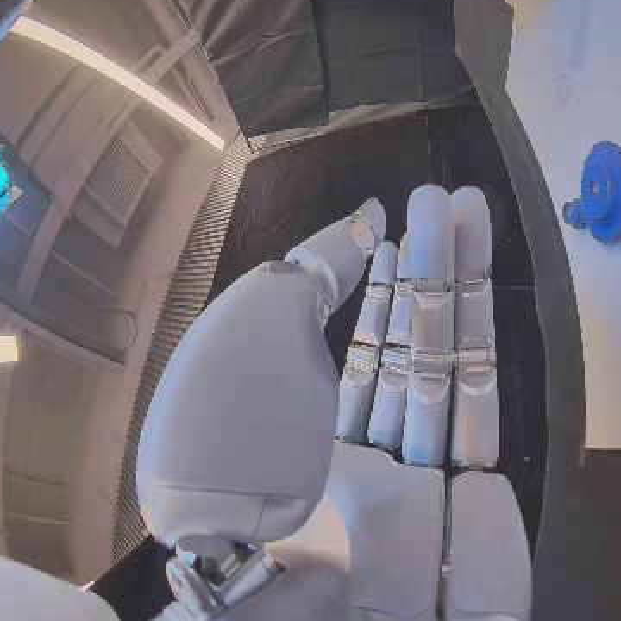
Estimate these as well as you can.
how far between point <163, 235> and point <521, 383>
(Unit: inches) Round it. ~92 inches
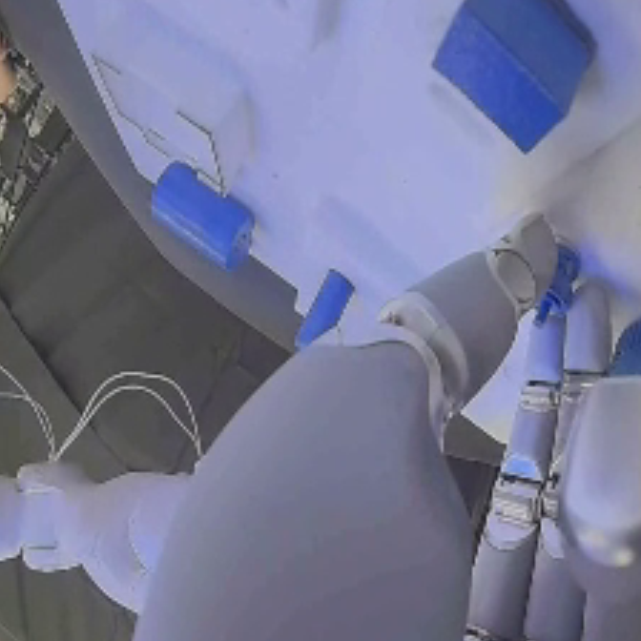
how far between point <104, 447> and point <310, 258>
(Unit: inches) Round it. ~54 inches
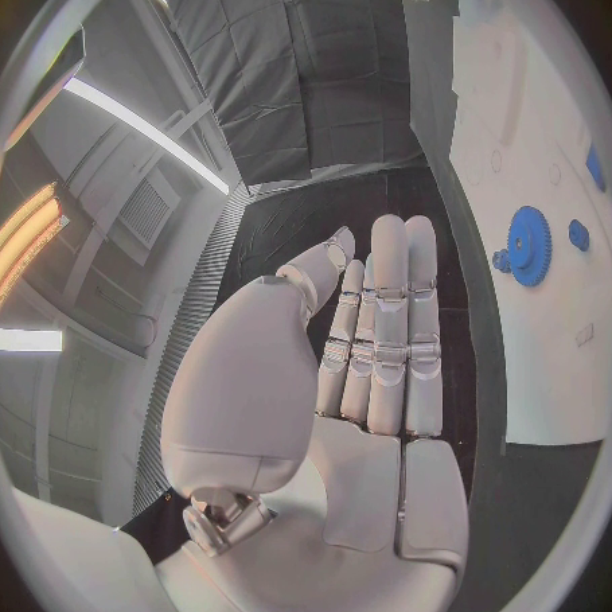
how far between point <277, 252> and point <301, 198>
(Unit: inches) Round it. ~17 inches
